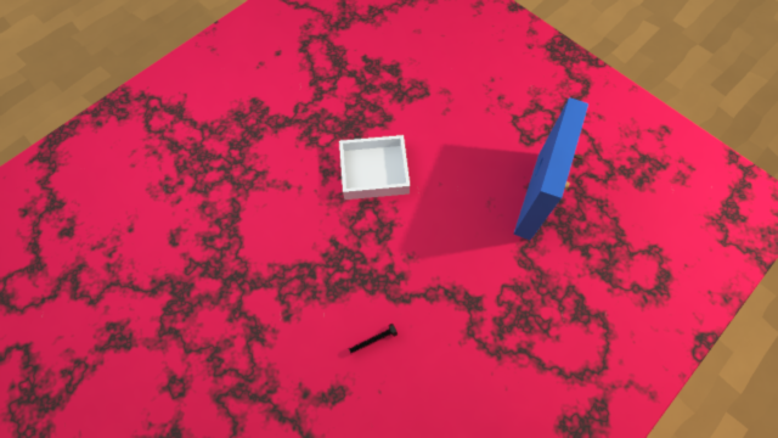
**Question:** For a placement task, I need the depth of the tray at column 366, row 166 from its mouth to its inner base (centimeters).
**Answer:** 2 cm

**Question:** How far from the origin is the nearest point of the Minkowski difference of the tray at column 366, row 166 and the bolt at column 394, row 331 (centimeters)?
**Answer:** 16 cm

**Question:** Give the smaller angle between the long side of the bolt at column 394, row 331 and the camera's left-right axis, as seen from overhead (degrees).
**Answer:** 26°

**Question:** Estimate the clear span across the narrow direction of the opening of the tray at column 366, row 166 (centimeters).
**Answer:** 6 cm

